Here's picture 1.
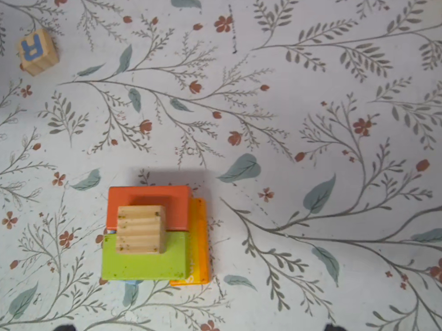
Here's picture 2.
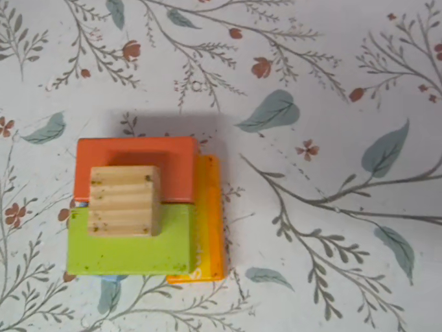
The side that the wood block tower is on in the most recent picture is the left.
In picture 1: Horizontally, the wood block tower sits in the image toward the left.
